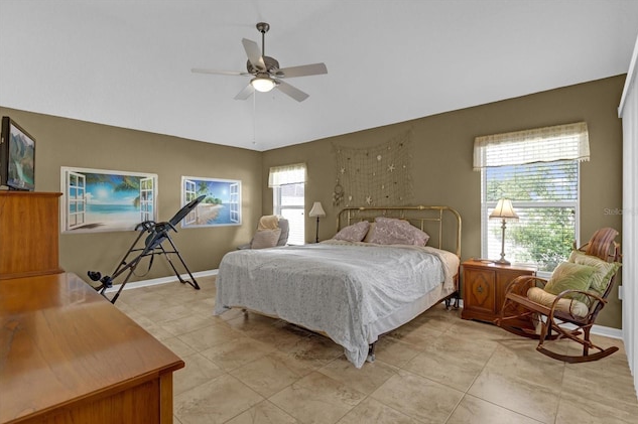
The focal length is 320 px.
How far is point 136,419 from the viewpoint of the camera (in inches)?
32.2

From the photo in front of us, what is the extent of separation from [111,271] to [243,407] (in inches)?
156

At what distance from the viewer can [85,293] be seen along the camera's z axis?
1510mm

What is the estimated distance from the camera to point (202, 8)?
2.67 metres

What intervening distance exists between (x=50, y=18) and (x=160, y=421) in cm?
356

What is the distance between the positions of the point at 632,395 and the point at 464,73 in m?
3.02

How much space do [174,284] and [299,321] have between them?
10.7 ft

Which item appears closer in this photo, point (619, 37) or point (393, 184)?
point (619, 37)

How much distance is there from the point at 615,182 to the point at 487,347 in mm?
2065

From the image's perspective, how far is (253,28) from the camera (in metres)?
2.94

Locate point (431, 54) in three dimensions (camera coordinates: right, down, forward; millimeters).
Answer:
(1122, -1563, 3152)

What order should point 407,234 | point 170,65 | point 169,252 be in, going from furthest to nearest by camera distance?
1. point 169,252
2. point 407,234
3. point 170,65

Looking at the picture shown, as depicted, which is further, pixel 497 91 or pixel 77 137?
pixel 77 137

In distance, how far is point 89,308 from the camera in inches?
50.2

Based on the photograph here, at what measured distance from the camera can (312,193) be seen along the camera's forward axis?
5.89 meters

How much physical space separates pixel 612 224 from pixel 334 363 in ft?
10.0

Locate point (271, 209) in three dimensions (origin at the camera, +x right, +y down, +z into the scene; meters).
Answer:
(-0.99, -0.04, 6.67)

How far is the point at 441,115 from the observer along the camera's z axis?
4.28 metres

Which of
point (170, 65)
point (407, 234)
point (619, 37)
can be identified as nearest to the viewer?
point (619, 37)

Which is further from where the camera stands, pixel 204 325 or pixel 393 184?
pixel 393 184

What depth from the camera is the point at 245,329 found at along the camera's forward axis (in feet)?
10.8

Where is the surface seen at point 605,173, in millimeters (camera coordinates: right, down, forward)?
(2845, -381, 3151)

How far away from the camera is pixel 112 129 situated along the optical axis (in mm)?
4839
